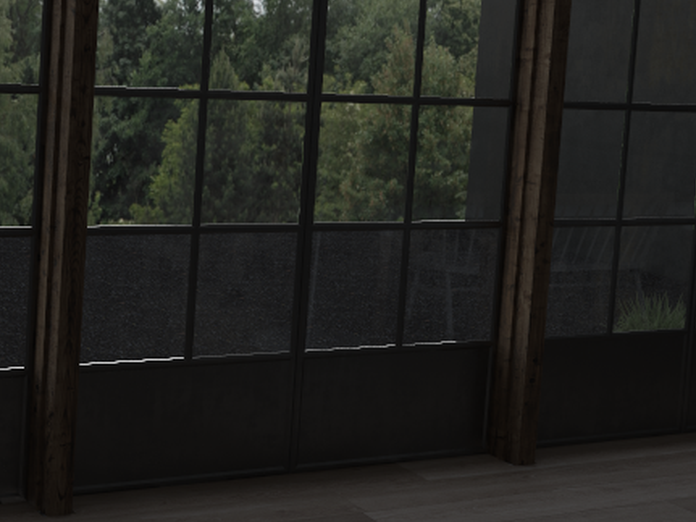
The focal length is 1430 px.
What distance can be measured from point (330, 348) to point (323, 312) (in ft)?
0.42

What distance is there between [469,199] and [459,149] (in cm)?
19

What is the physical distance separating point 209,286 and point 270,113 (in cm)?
59

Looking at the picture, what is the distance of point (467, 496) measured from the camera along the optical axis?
4.85 m

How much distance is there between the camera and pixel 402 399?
511 centimetres

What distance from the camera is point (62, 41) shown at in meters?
4.11

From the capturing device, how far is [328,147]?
4.77m

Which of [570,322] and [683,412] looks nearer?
[570,322]

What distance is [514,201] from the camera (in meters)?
5.18

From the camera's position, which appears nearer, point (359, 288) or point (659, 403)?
point (359, 288)

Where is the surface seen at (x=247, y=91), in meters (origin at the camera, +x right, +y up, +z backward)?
(-0.32, 0.54, -4.56)

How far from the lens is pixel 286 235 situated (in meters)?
4.74

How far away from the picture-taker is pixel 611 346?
18.4ft

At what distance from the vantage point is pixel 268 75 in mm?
4595

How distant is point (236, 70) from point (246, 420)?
1.16 metres

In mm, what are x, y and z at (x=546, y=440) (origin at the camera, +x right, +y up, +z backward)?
(724, -655, -5500)

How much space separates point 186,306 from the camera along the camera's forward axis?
458 centimetres

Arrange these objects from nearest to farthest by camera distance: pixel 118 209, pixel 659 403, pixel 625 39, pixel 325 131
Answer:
pixel 118 209 → pixel 325 131 → pixel 625 39 → pixel 659 403

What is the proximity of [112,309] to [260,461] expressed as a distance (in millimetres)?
785

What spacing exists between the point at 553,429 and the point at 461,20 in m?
1.59

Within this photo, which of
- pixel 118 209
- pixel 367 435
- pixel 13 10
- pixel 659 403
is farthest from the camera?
pixel 659 403

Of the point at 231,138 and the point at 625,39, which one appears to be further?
the point at 625,39

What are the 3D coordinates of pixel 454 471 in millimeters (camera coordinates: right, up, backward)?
(361, -720, -5113)
